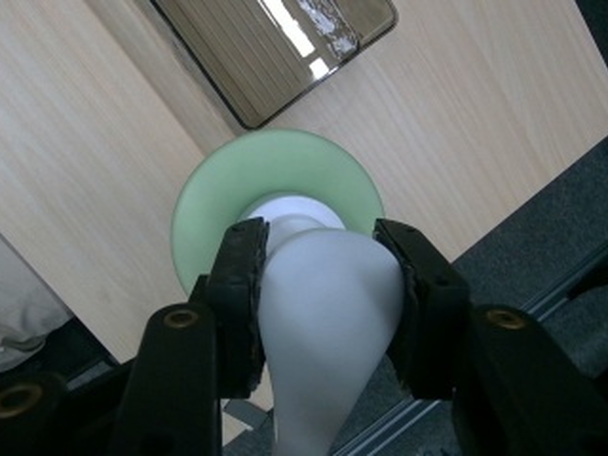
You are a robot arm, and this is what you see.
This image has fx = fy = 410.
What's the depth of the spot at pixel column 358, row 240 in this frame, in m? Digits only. 0.093
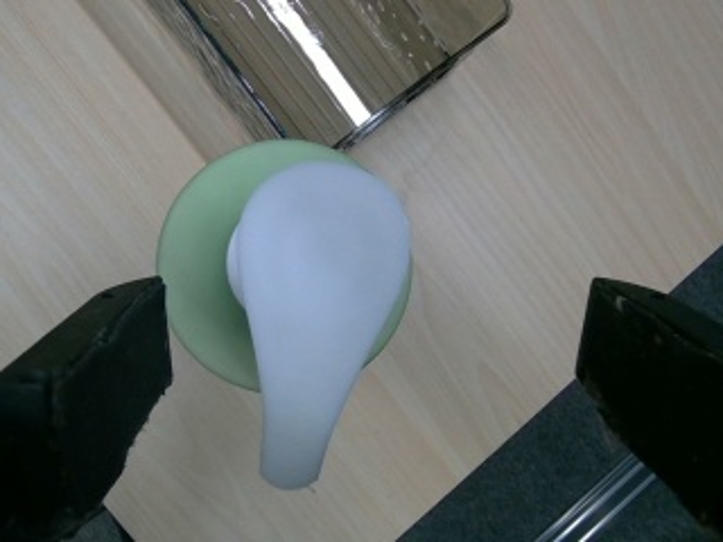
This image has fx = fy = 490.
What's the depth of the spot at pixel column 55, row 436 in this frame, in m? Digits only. 0.059
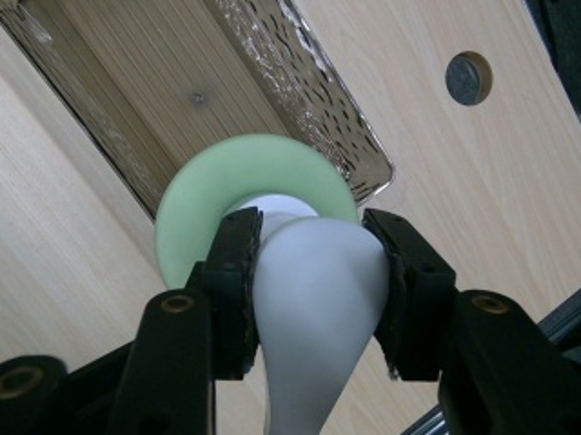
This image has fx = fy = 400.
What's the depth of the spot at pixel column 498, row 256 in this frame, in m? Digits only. 0.394
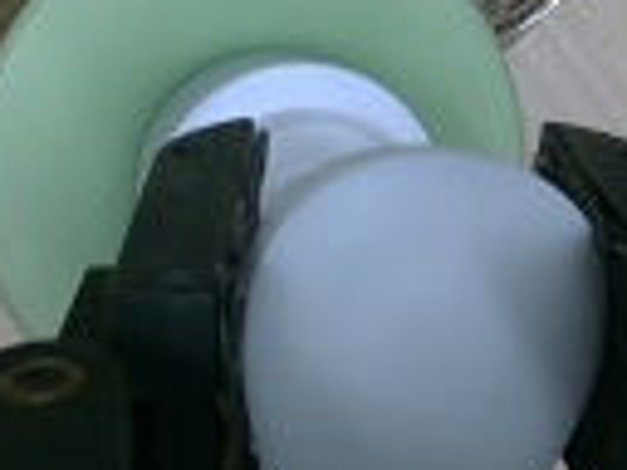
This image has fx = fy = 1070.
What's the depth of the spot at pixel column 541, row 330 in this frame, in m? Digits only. 0.090
